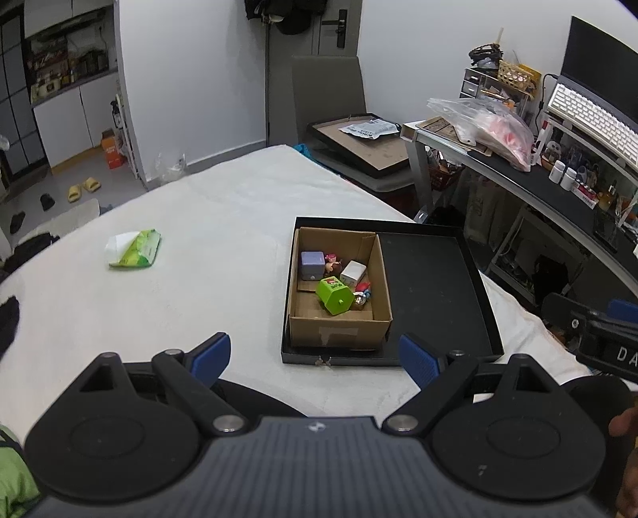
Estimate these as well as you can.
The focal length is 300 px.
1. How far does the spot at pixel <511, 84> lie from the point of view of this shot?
Roughly 597 millimetres from the viewpoint.
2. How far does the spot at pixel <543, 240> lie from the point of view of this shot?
Roughly 864 millimetres from the viewpoint.
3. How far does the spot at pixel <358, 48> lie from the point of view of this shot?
Roughly 1084 millimetres from the viewpoint.
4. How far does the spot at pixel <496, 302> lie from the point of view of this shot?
Roughly 557 millimetres from the viewpoint.
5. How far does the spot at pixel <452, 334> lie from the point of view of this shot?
Roughly 513 millimetres from the viewpoint.
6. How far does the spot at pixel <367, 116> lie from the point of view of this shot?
Roughly 1194 millimetres from the viewpoint.
